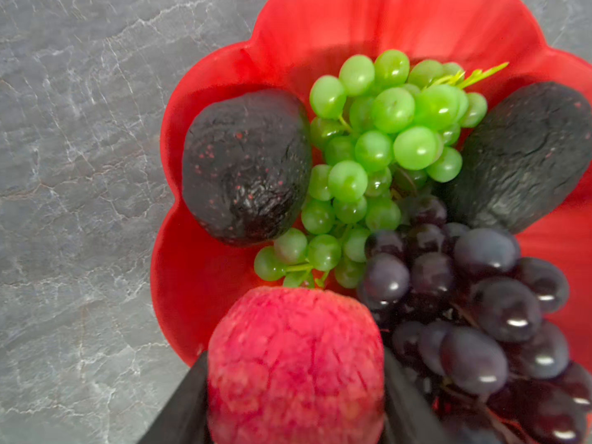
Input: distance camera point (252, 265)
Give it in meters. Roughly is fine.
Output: 0.17
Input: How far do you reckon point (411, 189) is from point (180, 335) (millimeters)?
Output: 140
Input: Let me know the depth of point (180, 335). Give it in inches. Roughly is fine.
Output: 5
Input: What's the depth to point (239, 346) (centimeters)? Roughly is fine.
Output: 7
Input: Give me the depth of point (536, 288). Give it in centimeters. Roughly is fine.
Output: 10
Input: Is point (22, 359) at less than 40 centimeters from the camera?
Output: Yes
